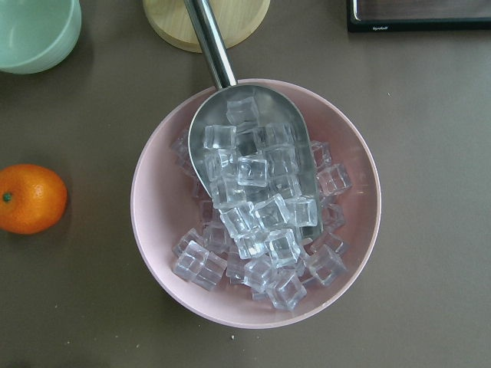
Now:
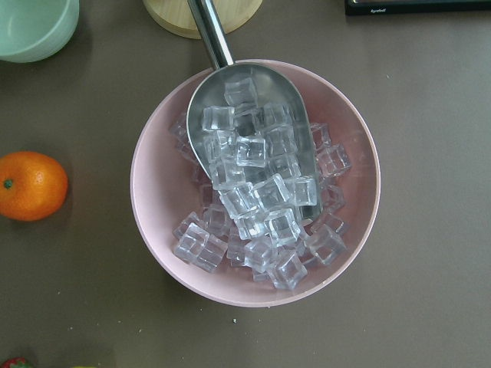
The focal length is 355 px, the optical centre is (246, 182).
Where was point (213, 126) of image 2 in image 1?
[215, 145]
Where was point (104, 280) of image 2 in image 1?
[102, 294]
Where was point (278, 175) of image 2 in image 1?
[278, 195]
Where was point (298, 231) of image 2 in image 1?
[298, 251]
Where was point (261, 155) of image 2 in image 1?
[262, 175]
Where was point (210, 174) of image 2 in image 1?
[211, 192]
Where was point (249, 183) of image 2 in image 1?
[250, 203]
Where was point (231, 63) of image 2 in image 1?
[233, 83]
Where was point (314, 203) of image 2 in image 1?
[315, 224]
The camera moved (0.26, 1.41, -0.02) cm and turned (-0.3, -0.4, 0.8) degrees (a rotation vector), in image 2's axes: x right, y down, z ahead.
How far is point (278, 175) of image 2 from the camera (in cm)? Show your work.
In image 1: (278, 195)
Lens distortion: small
With the camera's turn undone = (278, 195) rotated by (0.3, 0.4, -0.8) degrees = (281, 193)
Disparity in y = 193 − 175 = 18 px
Pixels from centre = 193 − 182 = 11 px
Depth = (focal length × move down − pixels from centre × move ahead) ÷ disparity = (355 × 1.41 − 11 × (-0.02)) ÷ 18 = (500.55 − (-0.22)) ÷ 18 = 500.77 ÷ 18 = 27.8 cm
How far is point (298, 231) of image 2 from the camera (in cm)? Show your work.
In image 1: (298, 251)
Lens distortion: small
With the camera's turn undone = (298, 251) rotated by (0.3, 0.4, -0.8) degrees = (301, 248)
Disparity in y = 248 − 231 = 17 px
Pixels from centre = 248 − 182 = 66 px
Depth = (focal length × move down − pixels from centre × move ahead) ÷ disparity = (355 × 1.41 − 66 × (-0.02)) ÷ 17 = (500.55 − (-1.32)) ÷ 17 = 501.87 ÷ 17 = 29.5 cm
